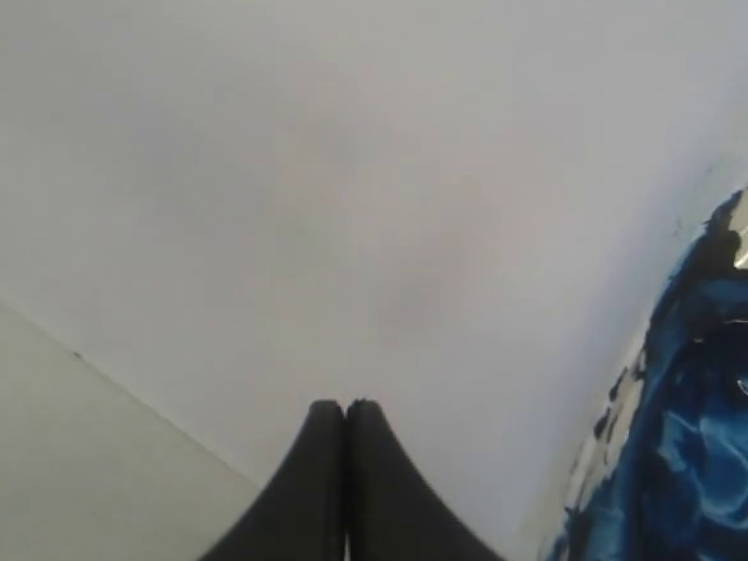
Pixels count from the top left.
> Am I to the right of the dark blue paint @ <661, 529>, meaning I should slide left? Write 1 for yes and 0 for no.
0
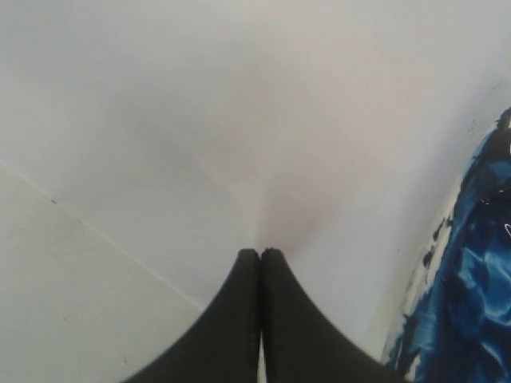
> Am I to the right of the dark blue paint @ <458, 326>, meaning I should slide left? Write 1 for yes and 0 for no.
0
